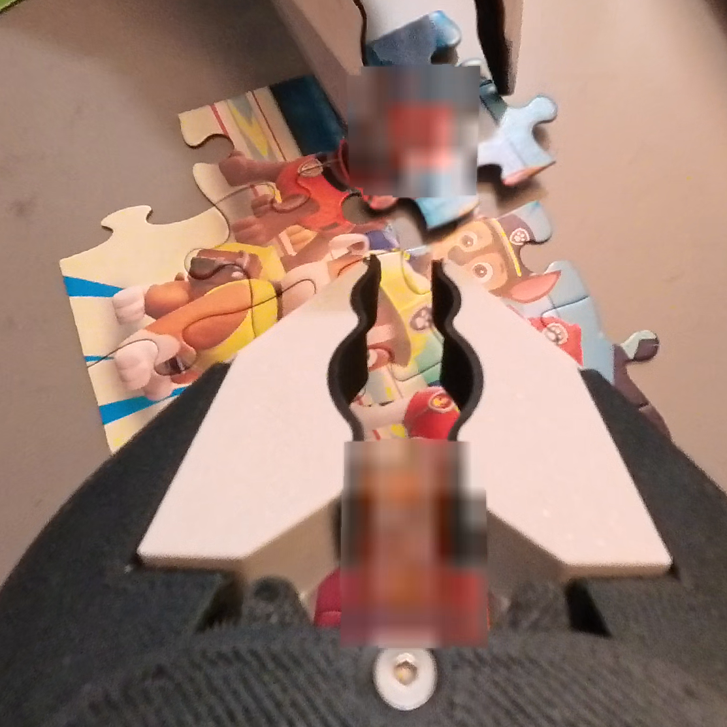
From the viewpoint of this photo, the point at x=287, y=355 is 0.098 m away.
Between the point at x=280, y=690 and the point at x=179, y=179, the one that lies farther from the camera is the point at x=179, y=179.
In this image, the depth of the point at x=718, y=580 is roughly 0.062 m.
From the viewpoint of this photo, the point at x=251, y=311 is 0.192 m away.
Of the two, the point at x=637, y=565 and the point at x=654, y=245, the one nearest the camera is the point at x=637, y=565.
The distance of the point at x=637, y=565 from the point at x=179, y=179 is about 0.200 m.
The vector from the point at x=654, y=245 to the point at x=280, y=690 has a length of 0.200 m.
